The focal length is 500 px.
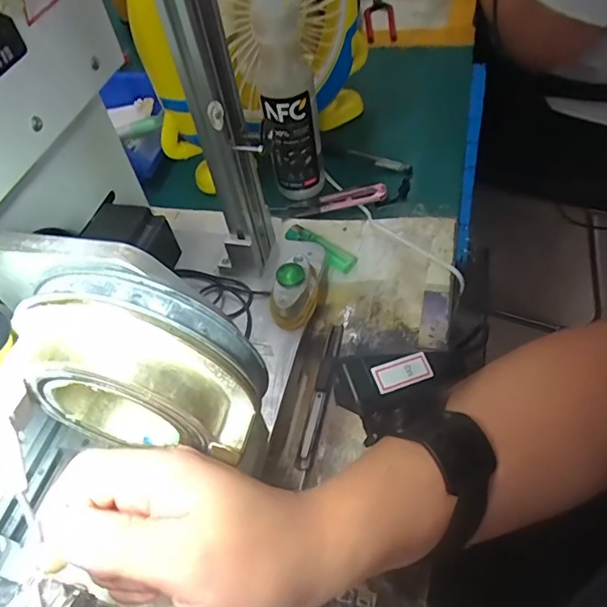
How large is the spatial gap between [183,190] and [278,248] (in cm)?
14.5

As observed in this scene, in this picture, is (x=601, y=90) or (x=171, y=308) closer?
(x=171, y=308)

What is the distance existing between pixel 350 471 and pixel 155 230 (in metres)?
0.222

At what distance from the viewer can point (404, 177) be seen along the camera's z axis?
1.641ft

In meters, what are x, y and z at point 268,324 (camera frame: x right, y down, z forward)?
(-0.029, 0.017, 0.408)

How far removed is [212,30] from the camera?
0.999 ft

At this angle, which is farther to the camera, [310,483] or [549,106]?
[549,106]

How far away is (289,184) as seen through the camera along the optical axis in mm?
510

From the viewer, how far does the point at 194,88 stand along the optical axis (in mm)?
313

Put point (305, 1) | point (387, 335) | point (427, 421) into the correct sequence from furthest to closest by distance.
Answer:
point (305, 1), point (387, 335), point (427, 421)

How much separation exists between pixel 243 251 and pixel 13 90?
7.97 inches

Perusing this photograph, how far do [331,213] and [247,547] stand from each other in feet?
1.179

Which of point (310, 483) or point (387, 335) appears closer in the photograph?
point (310, 483)

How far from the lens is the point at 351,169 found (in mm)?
530

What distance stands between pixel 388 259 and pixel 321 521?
27.1 centimetres

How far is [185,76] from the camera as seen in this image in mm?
309

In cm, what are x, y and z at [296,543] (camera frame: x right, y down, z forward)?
(-0.3, 10.3, 21.4)

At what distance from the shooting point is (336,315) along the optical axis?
43.1 centimetres

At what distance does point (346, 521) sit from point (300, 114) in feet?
1.139

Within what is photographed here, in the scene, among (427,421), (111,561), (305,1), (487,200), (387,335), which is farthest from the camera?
(487,200)

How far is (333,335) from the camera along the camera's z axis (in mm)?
420

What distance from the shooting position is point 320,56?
1.684 feet

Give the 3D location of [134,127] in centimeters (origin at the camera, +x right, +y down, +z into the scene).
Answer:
(-18.9, -19.7, 55.8)
